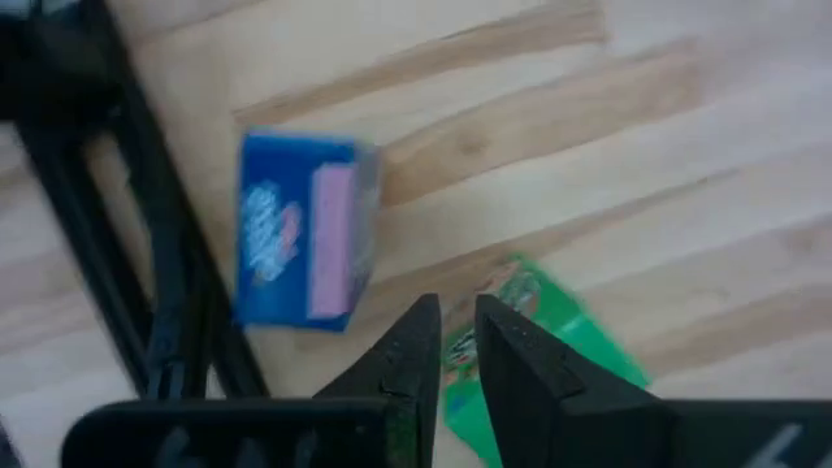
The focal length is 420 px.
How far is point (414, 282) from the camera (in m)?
0.284
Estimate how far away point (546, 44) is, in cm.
25.6
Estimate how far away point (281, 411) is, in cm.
3.5
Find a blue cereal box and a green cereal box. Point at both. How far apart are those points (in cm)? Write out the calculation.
Blue cereal box: at (307, 174), depth ~ 14.7 cm
Green cereal box: at (518, 284), depth ~ 25.3 cm
Gap across the image ~ 11.0 cm
Depth gap = 25.3 - 14.7 = 10.6 cm
Straight-line distance = sqrt(gap across the image**2 + depth gap**2) = sqrt(11.0**2 + 10.6**2) = 15.3 cm
